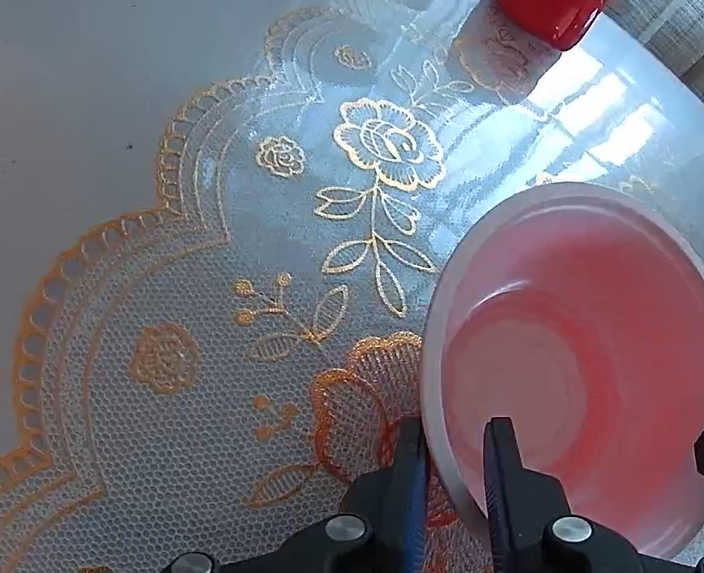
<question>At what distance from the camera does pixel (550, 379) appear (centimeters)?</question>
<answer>16.6 centimeters</answer>
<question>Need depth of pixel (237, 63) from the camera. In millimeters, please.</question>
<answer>217 millimeters</answer>
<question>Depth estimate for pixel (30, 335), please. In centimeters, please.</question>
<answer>13.1 centimeters</answer>
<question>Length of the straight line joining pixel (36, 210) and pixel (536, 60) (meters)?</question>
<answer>0.356 meters</answer>
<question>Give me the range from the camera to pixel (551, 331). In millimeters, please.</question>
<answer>170 millimeters</answer>
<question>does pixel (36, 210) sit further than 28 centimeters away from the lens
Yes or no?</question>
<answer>no</answer>
